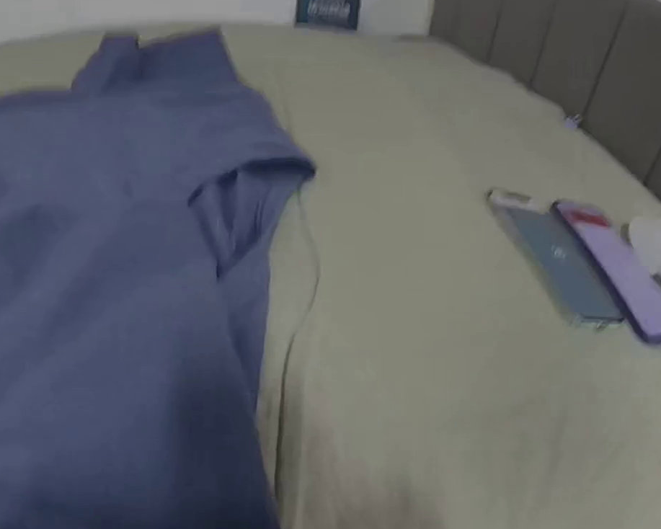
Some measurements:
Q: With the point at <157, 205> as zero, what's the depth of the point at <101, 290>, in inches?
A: -2.4
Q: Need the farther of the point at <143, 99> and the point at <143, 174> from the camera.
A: point at <143, 99>
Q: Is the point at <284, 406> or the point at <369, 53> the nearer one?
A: point at <284, 406>
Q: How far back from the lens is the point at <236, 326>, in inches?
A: 7.0
